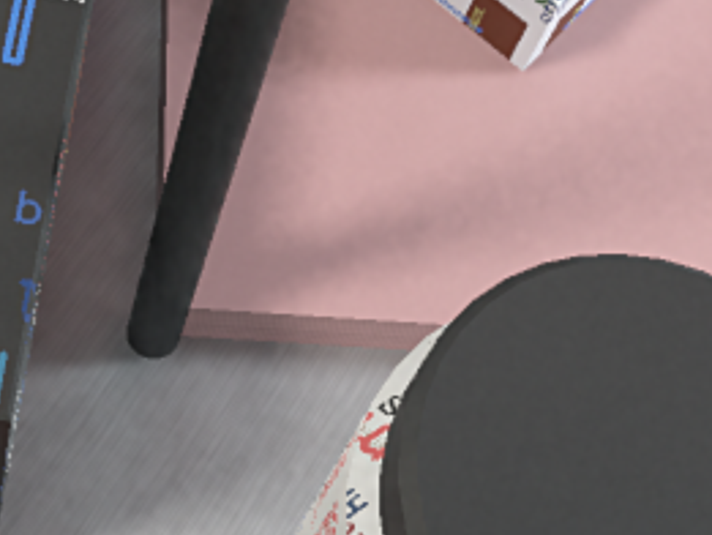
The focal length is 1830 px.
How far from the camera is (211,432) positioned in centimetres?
38.3

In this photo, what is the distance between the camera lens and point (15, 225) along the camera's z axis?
30.3 cm

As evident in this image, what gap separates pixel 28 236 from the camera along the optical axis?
0.302 metres

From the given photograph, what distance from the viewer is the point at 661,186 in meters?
0.418

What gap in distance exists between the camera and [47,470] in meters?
0.372
